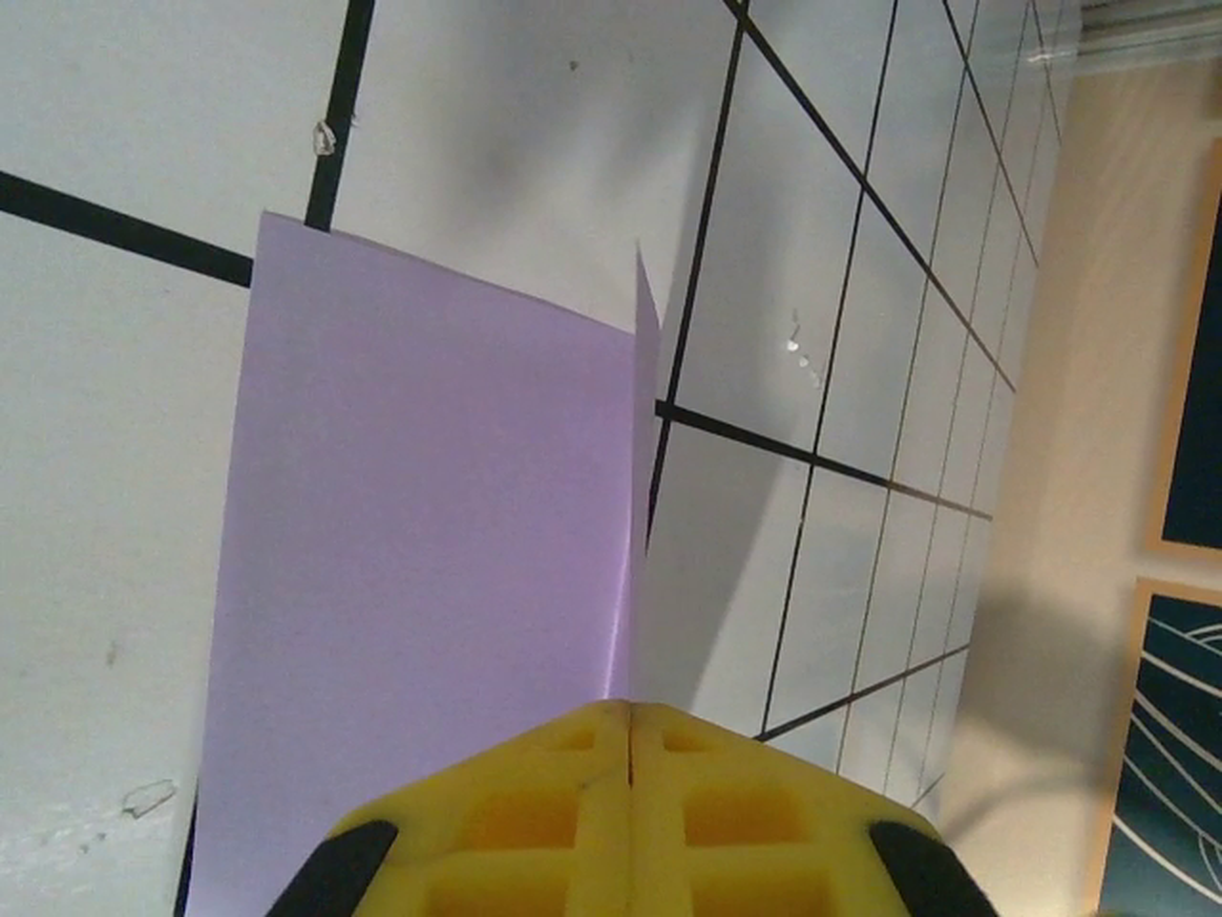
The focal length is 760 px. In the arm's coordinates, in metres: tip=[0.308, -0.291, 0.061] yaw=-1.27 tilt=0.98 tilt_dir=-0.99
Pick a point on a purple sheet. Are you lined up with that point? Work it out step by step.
Purple sheet: at (434, 543)
Going straight down, the gripper lands at: (364, 635)
Offset right in the picture ≈ 0.015 m
Offset up in the picture ≈ 0.011 m
Picture right, in the arm's axes = (cos(yaw), sin(yaw)) = (cos(-1.27), sin(-1.27)) = (0.296, -0.955)
Picture up, in the arm's axes = (-sin(yaw), cos(yaw)) = (0.955, 0.296)
Move = offset right * picture right + offset up * picture up = 0.015 * (0.296, -0.955) + 0.011 * (0.955, 0.296) = (0.015, -0.011) m
Target = tip + move = (0.308, -0.291) + (0.015, -0.011) = (0.323, -0.302) m
Distance to move = sqrt(0.015^2 + (-0.011)^2) = 0.019 m
Lined up (within 0.02 m)? 0.019 < 0.02, so yes
